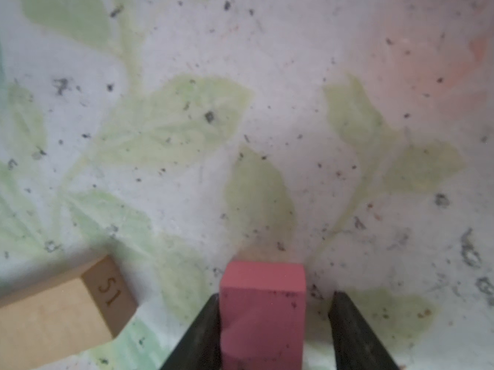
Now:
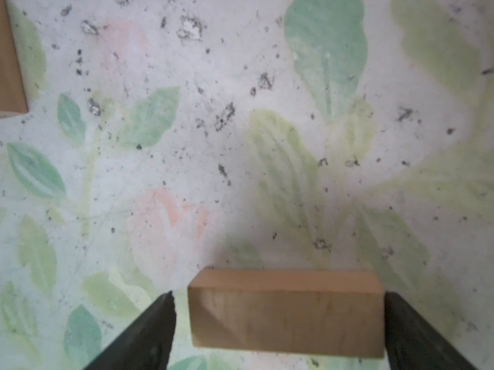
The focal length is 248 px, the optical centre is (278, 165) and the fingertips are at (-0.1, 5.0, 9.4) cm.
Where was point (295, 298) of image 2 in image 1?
[8, 315]
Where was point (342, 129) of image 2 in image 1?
[13, 122]
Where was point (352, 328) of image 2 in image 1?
[71, 322]
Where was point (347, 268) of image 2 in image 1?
[85, 260]
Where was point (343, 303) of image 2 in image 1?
[52, 302]
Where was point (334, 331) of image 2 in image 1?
[58, 332]
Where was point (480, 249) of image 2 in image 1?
[190, 195]
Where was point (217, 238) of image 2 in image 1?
out of view
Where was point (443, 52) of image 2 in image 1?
[65, 7]
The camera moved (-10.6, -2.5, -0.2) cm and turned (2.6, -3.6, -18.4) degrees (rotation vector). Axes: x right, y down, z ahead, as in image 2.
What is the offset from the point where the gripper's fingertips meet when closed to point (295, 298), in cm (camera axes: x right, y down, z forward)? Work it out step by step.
Same point in image 1: (8, 315)
Lens distortion: small
With the camera's turn undone = (8, 315) rotated by (-2.6, 3.6, 18.4) degrees = (2, 233)
Disparity in x = 2 - 295 = -293 px
Pixels from centre = 2 - 278 = -276 px
Depth = (focal length × move right - pixels from centre × move ahead) / disparity = (248 × (-10.6) - (-276) × (-0.2)) / (-293) = (-2628.8 - 55.2) / (-293) = -2684 / (-293) = 9.2 cm
Right of the camera ≈ 0.6 cm
Down from the camera ≈ 4.6 cm
From the fingertips = (right, down, depth) - fingertips = (0.6, 4.6, 9.2) - (-0.1, 5.0, 9.4) = (0.7, -0.4, -0.2) cm
Would closing now pinch that exact spot? yes
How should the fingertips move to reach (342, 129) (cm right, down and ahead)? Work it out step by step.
Same point in image 1: (13, 122)
Lens distortion: small
With the camera's turn undone = (13, 122) rotated by (-2.6, 3.6, 18.4) degrees = (70, 62)
Disparity in x = 70 - 342 = -272 px
Pixels from centre = 70 - 278 = -208 px
Depth = (focal length × move right - pixels from centre × move ahead) / disparity = (248 × (-10.6) - (-208) × (-0.2)) / (-272) = (-2628.8 - 41.6) / (-272) = -2670.4 / (-272) = 9.8 cm
Right of the camera = (x - centre x) × depth / focal length = (342 - 278) × 9.8 / 248 = 2.5 cm
Down from the camera = (y - centre y) × depth / focal length = (129 - 165) × 9.8 / 248 = -1.4 cm
From the fingertips = (right, down, depth) - fingertips = (2.5, -1.4, 9.8) - (-0.1, 5.0, 9.4) = (2.6, -6.4, 0.4) cm
Would closing now pinch that exact spot? no
